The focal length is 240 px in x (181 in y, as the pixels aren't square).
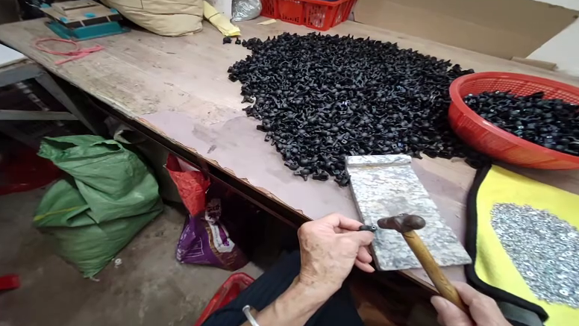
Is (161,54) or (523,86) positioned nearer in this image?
(523,86)

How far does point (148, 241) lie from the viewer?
0.967m

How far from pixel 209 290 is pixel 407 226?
3.011 ft

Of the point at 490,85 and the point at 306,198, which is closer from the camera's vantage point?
the point at 306,198

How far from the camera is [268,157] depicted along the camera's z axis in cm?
40.2

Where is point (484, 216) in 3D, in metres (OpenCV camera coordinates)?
(0.269, 0.098, 0.348)

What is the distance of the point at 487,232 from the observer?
1.080ft

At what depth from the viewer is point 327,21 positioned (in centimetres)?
79.4

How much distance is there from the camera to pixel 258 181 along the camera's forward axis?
36.8cm

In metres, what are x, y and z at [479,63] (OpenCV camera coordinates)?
(0.576, -0.403, 0.742)

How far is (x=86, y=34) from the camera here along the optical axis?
2.067ft

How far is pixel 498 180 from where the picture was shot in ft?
1.327

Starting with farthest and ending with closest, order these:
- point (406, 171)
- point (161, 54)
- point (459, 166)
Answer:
point (161, 54) > point (459, 166) > point (406, 171)

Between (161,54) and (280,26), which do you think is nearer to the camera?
(161,54)

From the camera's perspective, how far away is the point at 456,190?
1.313 ft

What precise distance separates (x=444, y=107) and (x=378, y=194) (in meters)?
0.341

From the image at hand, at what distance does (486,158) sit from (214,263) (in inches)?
34.58

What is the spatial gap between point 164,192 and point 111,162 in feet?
1.158

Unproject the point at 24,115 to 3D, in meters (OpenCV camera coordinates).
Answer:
(-0.762, -0.182, 0.622)

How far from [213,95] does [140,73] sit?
0.726ft

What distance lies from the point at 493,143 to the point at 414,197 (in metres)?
0.183

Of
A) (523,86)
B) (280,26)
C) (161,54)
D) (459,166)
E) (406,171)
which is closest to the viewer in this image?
(406,171)

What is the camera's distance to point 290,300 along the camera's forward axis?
231mm
